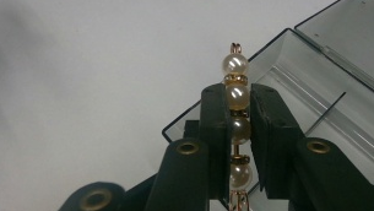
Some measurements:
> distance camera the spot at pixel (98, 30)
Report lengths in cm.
Roughly 27.0cm.
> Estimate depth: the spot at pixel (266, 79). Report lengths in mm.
Approximately 223mm.
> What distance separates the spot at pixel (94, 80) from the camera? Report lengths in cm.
24.5cm, roughly.
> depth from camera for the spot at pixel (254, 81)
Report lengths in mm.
Approximately 221mm.
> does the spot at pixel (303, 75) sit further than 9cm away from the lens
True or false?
True
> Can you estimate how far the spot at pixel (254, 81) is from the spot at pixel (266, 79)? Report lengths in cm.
That's roughly 1.2cm.
